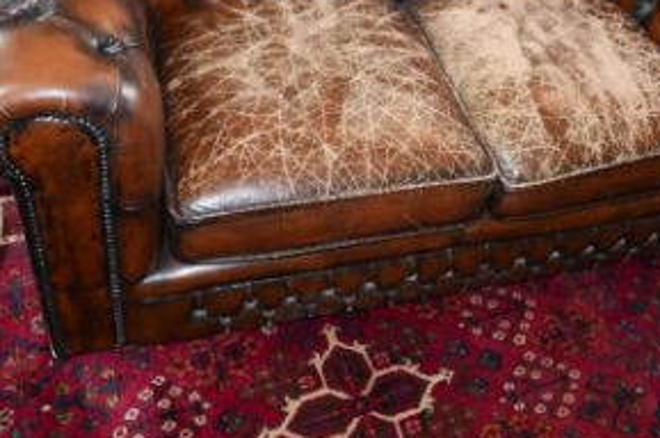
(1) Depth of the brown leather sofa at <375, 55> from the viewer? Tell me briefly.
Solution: It's 1.89 m away.
